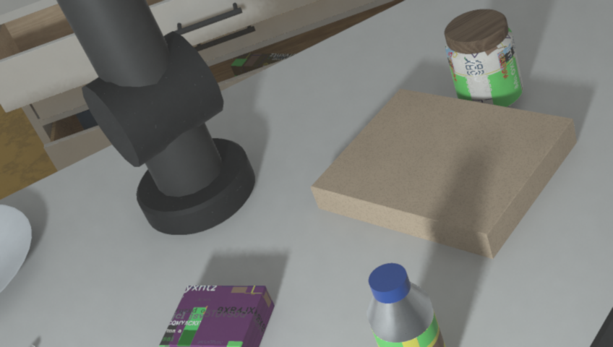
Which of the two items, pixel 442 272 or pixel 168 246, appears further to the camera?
pixel 168 246

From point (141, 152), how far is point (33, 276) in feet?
0.713

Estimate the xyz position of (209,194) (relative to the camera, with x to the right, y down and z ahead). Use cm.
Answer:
(-10.3, 2.3, 100.6)

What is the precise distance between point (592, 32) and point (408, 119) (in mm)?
253

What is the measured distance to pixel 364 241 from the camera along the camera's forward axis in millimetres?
929

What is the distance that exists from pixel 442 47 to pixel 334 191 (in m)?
0.297

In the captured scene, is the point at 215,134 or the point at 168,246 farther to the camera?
the point at 215,134

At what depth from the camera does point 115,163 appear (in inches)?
46.27

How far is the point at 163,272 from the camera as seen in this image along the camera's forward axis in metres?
0.987

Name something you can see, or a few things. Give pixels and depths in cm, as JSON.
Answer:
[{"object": "jar", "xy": [483, 58], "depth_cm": 97.4}, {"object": "bottle", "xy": [401, 310], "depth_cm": 71.8}]

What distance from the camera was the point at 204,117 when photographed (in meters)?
0.982

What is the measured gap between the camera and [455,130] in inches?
38.10

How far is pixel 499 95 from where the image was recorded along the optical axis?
1.003 m

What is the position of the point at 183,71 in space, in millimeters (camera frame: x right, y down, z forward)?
(-123, -102, 949)

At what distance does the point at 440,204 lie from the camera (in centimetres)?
88.9

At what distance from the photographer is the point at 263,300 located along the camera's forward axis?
0.876 meters

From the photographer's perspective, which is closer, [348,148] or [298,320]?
[298,320]

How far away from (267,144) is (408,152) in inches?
8.16
